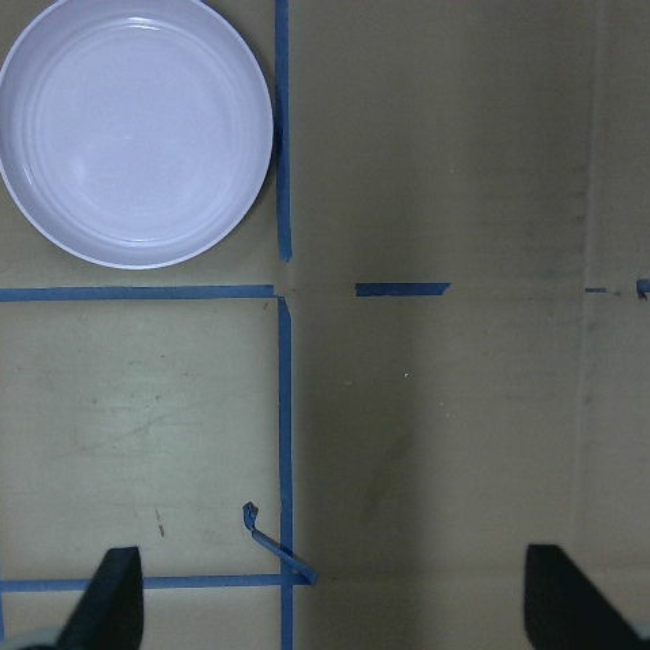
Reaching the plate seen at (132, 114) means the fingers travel 0.130 m left, 0.179 m up and 0.325 m forward.
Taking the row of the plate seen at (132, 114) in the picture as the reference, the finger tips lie below it.
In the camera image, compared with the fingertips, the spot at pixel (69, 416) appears higher.
